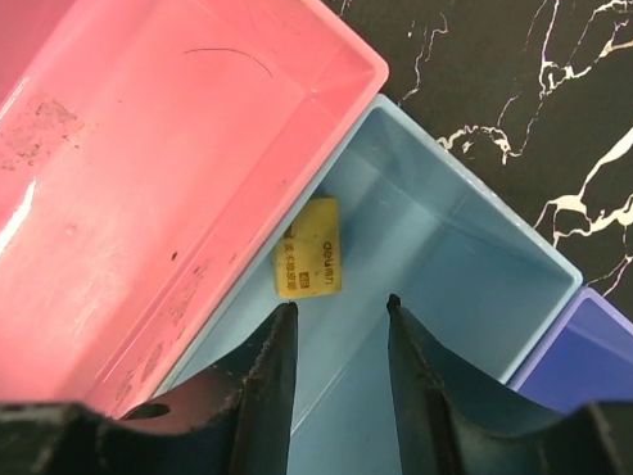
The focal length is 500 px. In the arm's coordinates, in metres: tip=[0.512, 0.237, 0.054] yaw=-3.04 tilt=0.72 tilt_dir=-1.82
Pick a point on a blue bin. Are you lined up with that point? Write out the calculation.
Blue bin: at (444, 272)
Going straight down, the gripper lands at: (323, 297)
Gap right in the image ≈ 0.048 m
Gap up in the image ≈ 0.004 m
Image right, in the arm's axes = (cos(yaw), sin(yaw)) = (cos(-3.04), sin(-3.04)) = (-0.995, -0.101)
Image up, in the arm's axes = (-sin(yaw), cos(yaw)) = (0.101, -0.995)
Move = gap right · image right + gap up · image up = 0.048 · (-0.995, -0.101) + 0.004 · (0.101, -0.995) = (-0.047, -0.009) m
Target = tip + move = (0.512, 0.237) + (-0.047, -0.009) = (0.465, 0.228) m
Length of the move = √((-0.047)² + (-0.009)²) = 0.048 m
Lined up (within 0.02 m)? 0.048 ≥ 0.02, so no
